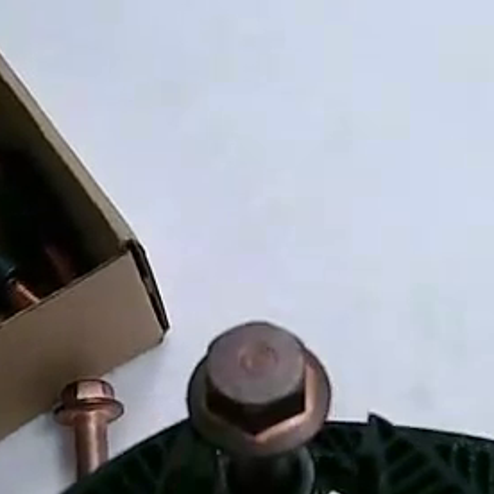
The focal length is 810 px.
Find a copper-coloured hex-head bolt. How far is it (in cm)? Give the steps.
Position in the image: (260, 387)
Opposite edges: (203, 359), (319, 428)
Size in the image = sqrt((319 - 203)^2 + (428 - 359)^2) = 135 px
Physical size: about 1.9 cm
Distance from the camera = focal length * physical size / size in the image = 810 * 1.9 / 135 = 11.4 cm
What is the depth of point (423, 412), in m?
0.254
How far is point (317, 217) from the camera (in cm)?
30.0
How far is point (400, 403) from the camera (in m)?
0.256
